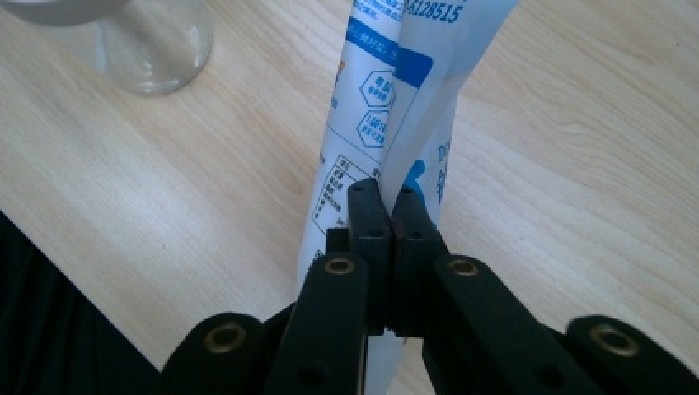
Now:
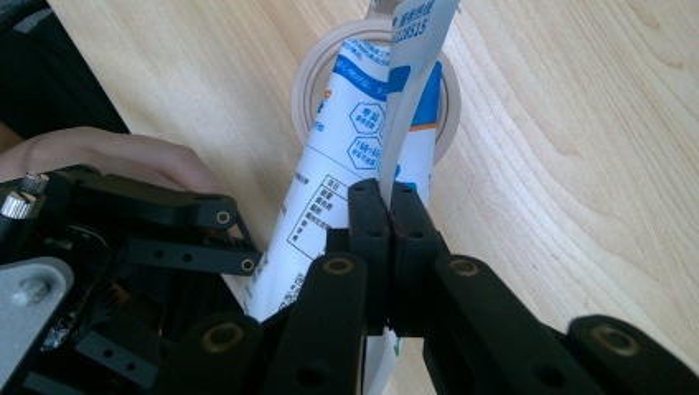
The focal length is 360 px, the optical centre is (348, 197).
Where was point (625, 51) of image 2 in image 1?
out of view
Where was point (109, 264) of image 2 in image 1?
moved
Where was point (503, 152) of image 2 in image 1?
[303, 23]
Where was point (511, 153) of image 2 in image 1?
[312, 22]
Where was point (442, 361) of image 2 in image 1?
on the gripper
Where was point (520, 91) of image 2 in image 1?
out of view
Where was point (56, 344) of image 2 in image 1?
out of view
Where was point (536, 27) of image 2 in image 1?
out of view
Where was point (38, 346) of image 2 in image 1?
out of view
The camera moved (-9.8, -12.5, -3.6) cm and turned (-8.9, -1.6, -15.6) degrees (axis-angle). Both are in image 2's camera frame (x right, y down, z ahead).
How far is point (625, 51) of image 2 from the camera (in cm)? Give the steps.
Match in image 1: out of view, so can't triangulate
Depth ≈ 25.7 cm
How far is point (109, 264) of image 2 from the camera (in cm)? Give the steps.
Match in image 1: it moved, so can't triangulate
Depth ≈ 13.8 cm
